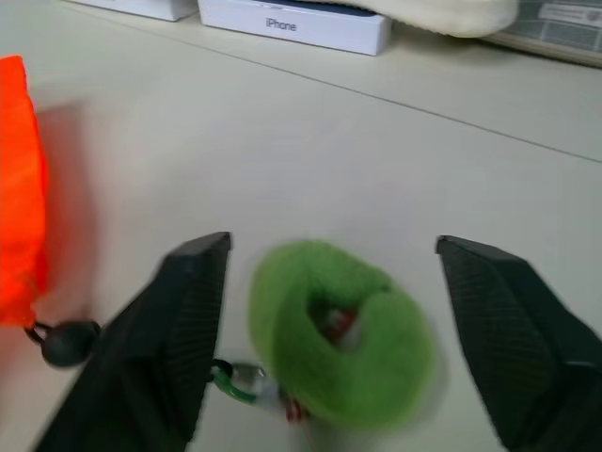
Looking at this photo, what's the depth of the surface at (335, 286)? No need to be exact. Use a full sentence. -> The estimated depth of the surface at (335, 286) from the camera is 137 millimetres.
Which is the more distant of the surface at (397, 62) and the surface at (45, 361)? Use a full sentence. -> Seen from the camera, of the surface at (397, 62) and the surface at (45, 361) the further one is the surface at (397, 62).
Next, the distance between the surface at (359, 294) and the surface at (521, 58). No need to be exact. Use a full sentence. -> distance from the surface at (359, 294) to the surface at (521, 58) is roughly 281 millimetres
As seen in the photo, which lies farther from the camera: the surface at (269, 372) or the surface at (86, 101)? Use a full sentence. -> Looking at the surface at (269, 372) and the surface at (86, 101), the one further back is the surface at (86, 101).
